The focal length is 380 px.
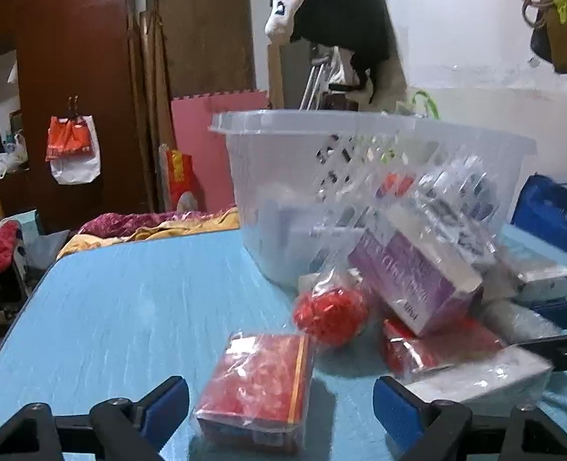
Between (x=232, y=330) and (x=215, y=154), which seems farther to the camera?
(x=215, y=154)

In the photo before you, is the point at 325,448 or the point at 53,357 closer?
the point at 325,448

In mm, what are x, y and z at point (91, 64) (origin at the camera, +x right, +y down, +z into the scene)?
(-1175, -1097, 1970)

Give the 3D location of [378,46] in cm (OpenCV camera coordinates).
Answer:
(35.7, -72.2, 128.7)

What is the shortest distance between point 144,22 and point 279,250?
2.746 m

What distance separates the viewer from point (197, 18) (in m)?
2.493

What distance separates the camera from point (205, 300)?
26.6 cm

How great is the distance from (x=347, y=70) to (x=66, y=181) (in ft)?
5.815

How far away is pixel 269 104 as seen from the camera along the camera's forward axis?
2819mm

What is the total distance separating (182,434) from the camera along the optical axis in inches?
5.85

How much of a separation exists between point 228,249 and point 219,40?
8.940ft

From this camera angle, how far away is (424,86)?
3.846 ft

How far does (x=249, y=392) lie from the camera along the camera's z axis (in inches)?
5.17

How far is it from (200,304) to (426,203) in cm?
16.9

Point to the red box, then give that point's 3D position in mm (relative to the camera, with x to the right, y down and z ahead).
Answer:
(254, 394), at (-11, 61, 130)

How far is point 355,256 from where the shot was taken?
0.676 feet

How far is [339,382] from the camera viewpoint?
0.182 meters

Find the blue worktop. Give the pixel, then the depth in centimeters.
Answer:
[120,302], 26.6 centimeters

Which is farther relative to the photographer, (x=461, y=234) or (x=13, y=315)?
(x=13, y=315)
